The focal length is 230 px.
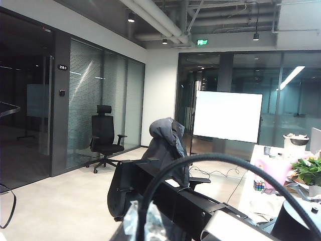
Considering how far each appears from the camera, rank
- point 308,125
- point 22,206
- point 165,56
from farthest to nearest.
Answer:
point 165,56, point 308,125, point 22,206

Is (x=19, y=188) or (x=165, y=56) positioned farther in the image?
(x=165, y=56)

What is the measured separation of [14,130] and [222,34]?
3916 millimetres

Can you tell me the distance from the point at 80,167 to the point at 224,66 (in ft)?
10.520

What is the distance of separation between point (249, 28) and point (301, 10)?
3.957 feet

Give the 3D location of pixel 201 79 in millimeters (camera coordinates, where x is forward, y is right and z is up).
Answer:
(4861, 808, 856)

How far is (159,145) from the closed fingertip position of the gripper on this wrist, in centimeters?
139.2

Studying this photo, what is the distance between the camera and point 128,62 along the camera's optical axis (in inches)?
178.15

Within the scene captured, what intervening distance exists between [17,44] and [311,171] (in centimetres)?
360.6

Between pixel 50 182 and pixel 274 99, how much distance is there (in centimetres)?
377.8

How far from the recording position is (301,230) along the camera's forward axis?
0.652 feet

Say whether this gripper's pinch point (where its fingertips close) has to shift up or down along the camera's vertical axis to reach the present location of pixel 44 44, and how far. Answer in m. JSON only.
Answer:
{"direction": "up", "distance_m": 1.042}

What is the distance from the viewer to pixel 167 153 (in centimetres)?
144.4

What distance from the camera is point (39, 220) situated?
202.9 cm

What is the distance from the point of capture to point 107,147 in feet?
10.873

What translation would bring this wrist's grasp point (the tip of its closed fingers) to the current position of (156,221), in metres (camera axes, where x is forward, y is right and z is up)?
(-0.011, 0.006, -0.001)

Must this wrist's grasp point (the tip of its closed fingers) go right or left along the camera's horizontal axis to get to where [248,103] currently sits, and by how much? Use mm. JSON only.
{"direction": "right", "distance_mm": 1080}

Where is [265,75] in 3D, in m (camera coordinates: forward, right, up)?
(4.188, 1.866, 0.807)

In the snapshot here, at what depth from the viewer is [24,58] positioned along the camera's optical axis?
10.324ft

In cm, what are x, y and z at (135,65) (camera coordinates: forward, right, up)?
(473.1, -58.6, 112.4)

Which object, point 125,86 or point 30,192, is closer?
point 30,192

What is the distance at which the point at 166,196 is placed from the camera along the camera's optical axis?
34.6 cm

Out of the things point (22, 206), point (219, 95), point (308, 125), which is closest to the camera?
point (22, 206)

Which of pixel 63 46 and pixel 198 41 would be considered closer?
pixel 63 46

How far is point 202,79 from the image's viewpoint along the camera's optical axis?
15.900ft

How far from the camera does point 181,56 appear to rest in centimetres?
488.9

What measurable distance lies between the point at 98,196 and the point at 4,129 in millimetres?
1882
